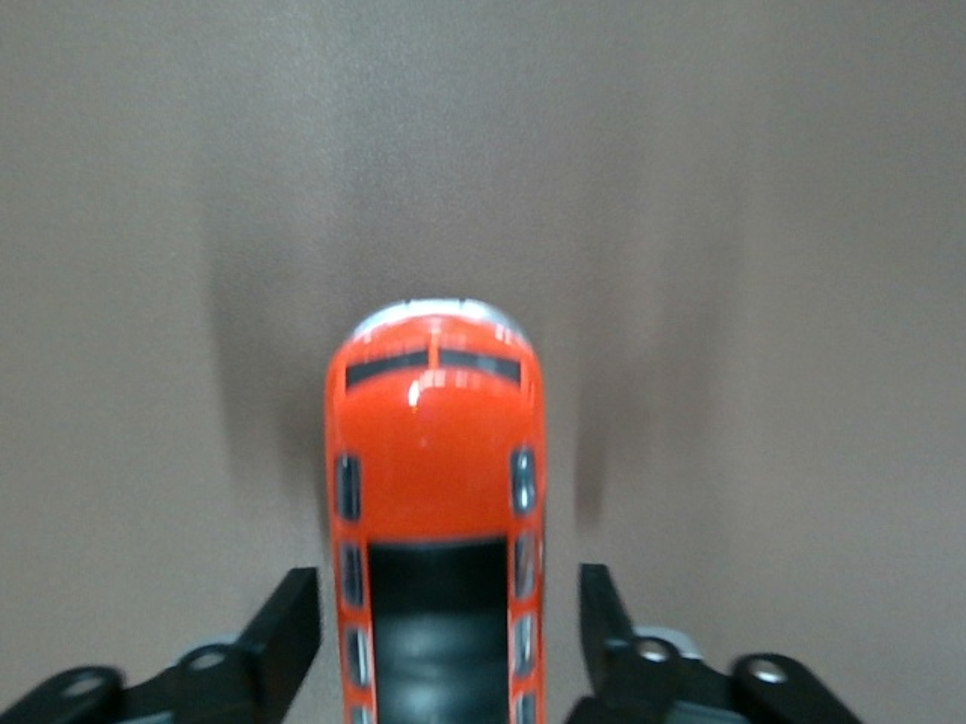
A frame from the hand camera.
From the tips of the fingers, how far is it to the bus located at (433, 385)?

About 0.071 meters

